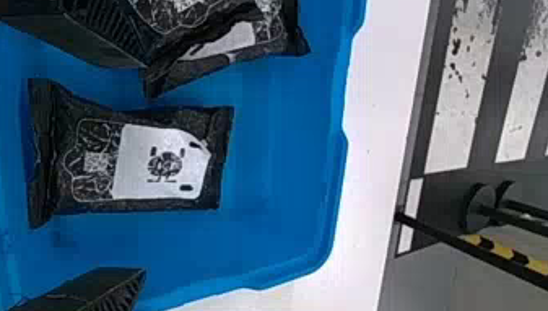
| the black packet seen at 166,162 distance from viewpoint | 0.25m |
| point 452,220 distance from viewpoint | 2.10m |
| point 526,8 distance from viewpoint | 1.96m |
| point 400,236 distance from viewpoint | 1.84m |
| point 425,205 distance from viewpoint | 1.90m |
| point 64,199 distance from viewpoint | 0.22m |
